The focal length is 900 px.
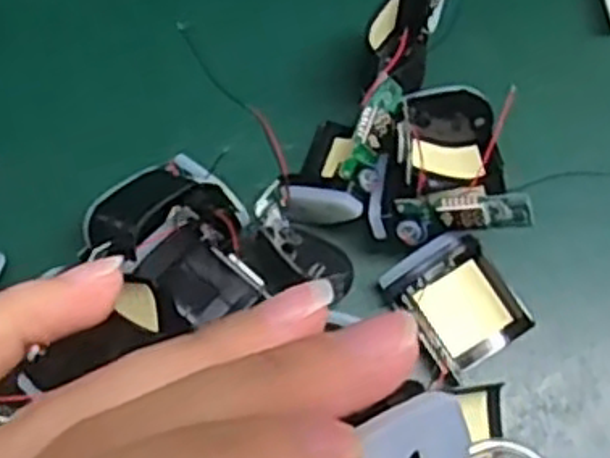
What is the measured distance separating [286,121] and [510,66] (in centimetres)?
8.9

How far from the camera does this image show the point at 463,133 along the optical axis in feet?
1.066

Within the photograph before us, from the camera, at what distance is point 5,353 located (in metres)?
0.142

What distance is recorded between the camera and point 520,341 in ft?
1.026

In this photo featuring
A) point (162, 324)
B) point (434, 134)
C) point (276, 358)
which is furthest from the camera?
point (434, 134)

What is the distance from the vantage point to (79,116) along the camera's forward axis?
0.339 m

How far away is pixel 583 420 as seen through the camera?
1.013 ft

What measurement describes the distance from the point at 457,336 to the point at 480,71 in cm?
10.5

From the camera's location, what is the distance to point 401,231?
30.0 cm

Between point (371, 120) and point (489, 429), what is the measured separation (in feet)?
0.355

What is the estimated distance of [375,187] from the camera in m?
0.303

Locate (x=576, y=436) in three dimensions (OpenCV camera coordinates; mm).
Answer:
(90, 69, 307)

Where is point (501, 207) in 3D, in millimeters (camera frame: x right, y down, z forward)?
(62, -7, 287)

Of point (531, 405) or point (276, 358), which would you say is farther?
point (531, 405)

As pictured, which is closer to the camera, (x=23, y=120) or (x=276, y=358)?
(x=276, y=358)

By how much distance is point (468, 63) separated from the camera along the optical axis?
0.349 metres

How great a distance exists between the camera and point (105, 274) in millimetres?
146

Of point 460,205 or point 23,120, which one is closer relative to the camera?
point 460,205

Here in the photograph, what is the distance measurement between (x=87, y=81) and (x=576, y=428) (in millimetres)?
216

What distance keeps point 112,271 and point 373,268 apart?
6.89 inches

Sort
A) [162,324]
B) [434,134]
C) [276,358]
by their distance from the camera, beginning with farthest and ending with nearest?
[434,134], [162,324], [276,358]

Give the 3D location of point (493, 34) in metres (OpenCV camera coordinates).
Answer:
(0.073, -0.076, 0.350)

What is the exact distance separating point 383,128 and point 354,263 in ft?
0.157
